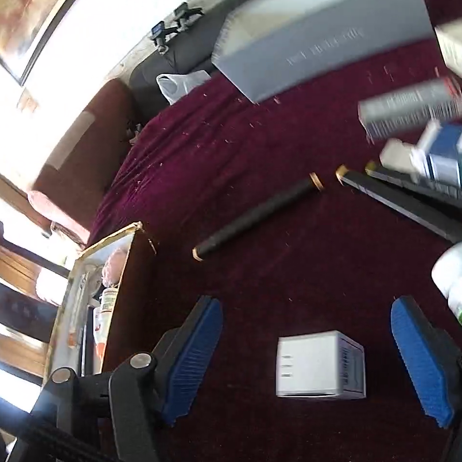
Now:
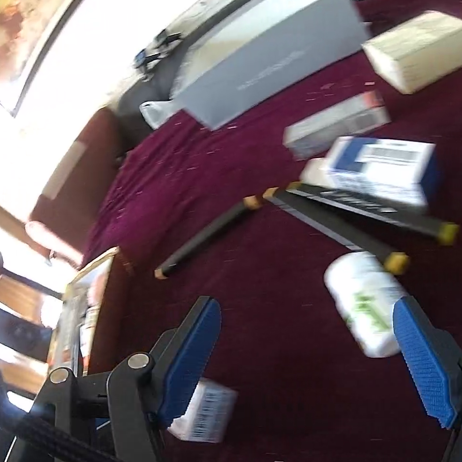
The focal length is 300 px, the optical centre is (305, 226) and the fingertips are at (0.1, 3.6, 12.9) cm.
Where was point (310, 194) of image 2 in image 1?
[392, 177]
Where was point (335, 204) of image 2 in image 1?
[424, 191]
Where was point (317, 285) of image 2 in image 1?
[408, 276]
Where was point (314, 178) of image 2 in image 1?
[393, 161]
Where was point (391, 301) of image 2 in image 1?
out of view
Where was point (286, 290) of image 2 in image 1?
[365, 280]
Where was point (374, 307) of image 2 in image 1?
out of view
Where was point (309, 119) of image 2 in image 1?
[381, 99]
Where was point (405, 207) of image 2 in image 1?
out of view
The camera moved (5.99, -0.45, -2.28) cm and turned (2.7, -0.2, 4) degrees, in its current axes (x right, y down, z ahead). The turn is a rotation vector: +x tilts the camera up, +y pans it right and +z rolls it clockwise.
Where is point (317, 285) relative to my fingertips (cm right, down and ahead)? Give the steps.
Match in image 1: (408, 276)
Lens distortion: small
Corrected for the turn = (408, 276) rotated by (-2.7, 0.2, -4) degrees = (414, 283)
Parallax in x = 414 - 317 = 97 px
Pixels from centre = 414 - 305 = 109 px
Depth = (focal length * move right - pixels from centre * move ahead) / parallax = (300 * 5.99 - 109 * (-2.28)) / 97 = (1797 - (-248.52)) / 97 = 2045.52 / 97 = 21.1 cm
Right of the camera = (x - centre x) * depth / focal length = (317 - 305) * 21.1 / 300 = 0.8 cm
Down from the camera = (y - centre y) * depth / focal length = (285 - 226) * 21.1 / 300 = 4.1 cm
Offset = (right, down, depth) - fingertips = (0.8, 4.1, 21.1) - (0.1, 3.6, 12.9) = (0.7, 0.5, 8.2) cm
If I closed now, would that point be between the fingertips? no
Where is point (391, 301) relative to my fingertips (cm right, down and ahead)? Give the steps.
Match in image 1: out of view, so can't triangulate
Estimated depth: about 14.2 cm
Right of the camera: about 4.3 cm
Down from the camera: about 3.7 cm
Offset = (right, down, depth) - fingertips = (4.3, 3.7, 14.2) - (0.1, 3.6, 12.9) = (4.2, 0.1, 1.3) cm
If I closed now, would that point be between the fingertips? maybe
